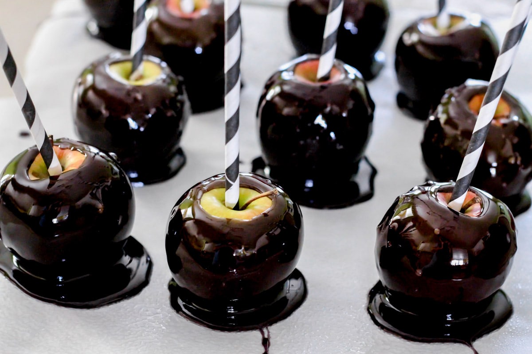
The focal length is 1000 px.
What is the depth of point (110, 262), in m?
0.542
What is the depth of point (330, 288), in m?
0.552
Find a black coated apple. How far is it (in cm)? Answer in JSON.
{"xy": [443, 265], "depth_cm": 49.0}
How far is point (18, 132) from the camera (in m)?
0.658
